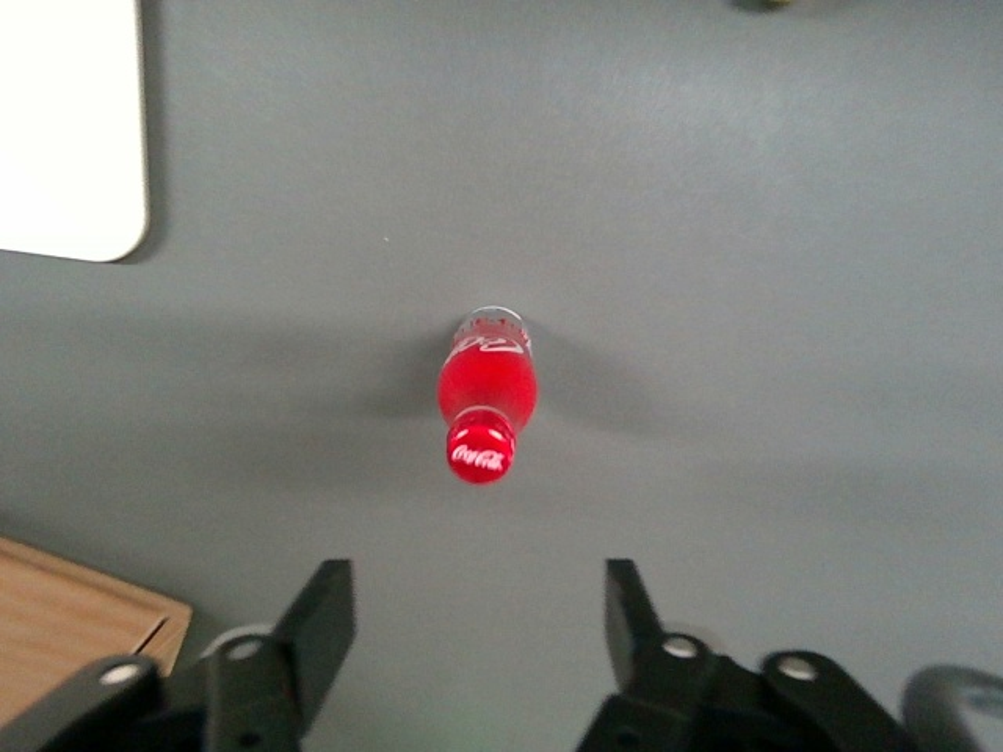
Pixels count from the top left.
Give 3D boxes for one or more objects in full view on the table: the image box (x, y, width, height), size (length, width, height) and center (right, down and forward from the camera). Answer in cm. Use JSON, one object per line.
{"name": "red coca-cola bottle", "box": [437, 307, 101, 177], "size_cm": [4.5, 3.8, 18.9], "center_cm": [-0.6, -0.5, 32.3]}

